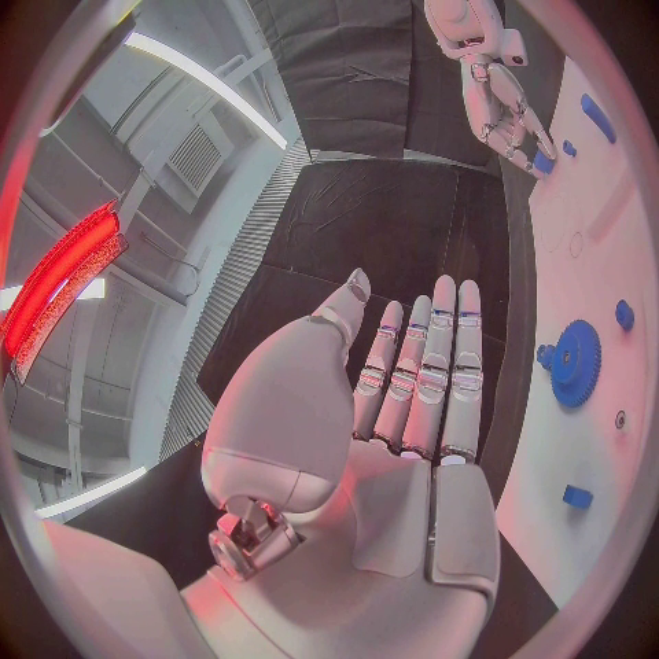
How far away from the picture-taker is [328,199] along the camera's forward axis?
3.391 ft

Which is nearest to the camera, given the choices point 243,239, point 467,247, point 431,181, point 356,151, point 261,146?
point 467,247

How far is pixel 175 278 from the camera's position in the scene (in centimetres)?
159.8

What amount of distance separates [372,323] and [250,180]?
5.902ft

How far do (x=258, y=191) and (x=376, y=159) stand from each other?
1.139 meters

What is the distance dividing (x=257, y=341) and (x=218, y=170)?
205.7 centimetres

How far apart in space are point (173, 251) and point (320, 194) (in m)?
1.833

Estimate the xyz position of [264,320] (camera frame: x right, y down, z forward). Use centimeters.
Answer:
(-36.4, -4.8, 95.7)

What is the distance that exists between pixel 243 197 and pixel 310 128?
0.898m

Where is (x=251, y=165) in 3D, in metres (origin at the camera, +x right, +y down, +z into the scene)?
(-0.892, -1.482, 1.644)

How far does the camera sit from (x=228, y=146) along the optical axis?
154.3 cm

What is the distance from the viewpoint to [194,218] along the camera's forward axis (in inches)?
65.22

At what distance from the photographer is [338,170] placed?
1.084m

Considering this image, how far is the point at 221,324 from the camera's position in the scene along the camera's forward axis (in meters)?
1.206

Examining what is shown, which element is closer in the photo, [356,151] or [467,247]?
[467,247]

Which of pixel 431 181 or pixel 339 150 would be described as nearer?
pixel 431 181

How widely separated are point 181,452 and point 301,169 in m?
1.656

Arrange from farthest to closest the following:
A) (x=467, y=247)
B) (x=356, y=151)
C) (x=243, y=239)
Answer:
(x=243, y=239) > (x=356, y=151) > (x=467, y=247)

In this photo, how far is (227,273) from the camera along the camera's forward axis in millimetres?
1335

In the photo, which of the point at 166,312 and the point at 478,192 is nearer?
the point at 478,192

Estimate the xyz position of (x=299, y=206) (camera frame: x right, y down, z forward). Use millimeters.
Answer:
(-213, -662, 1112)

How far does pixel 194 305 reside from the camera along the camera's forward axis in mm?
1386

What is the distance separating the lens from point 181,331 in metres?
1.364
